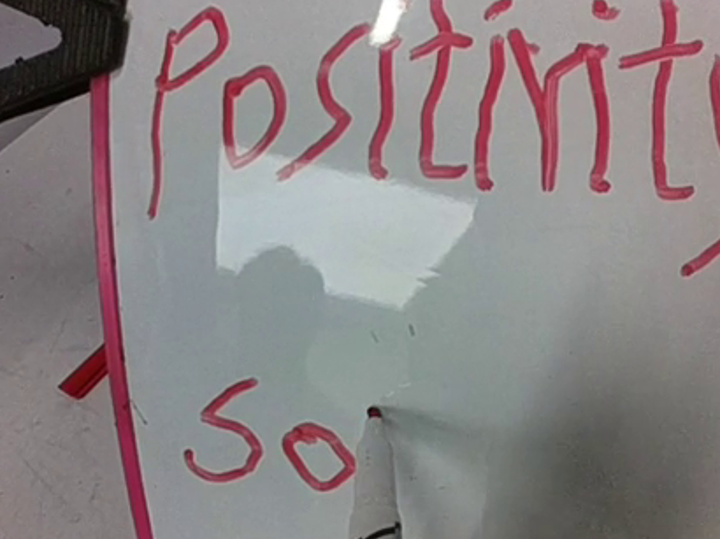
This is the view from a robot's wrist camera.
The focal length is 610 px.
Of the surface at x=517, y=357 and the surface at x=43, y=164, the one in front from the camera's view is the surface at x=517, y=357.
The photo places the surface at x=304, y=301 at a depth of 14 centimetres.
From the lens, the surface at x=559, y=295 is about 12 centimetres away.
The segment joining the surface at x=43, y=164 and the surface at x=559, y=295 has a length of 54 centimetres.
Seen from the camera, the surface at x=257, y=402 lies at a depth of 15 centimetres.
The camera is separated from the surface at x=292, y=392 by 14 centimetres.
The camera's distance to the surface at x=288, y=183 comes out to 13 centimetres.
